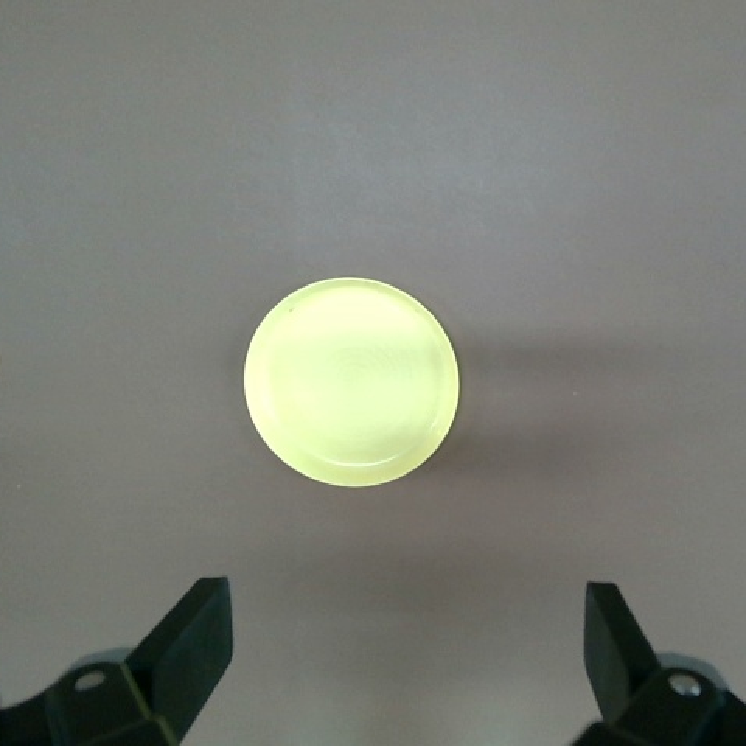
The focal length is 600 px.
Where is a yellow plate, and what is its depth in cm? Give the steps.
Location: (350, 361)
Edge pixels: (244, 382), (457, 382)
Span in the image = 457 − 244 = 213 px
Real span ≈ 18.5 cm
Distance from the camera = focal length × real span / span in the image = 600 × 18.5 / 213 = 52.1 cm
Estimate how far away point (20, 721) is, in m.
0.102
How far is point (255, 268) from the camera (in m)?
0.516
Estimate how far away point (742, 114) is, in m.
0.496
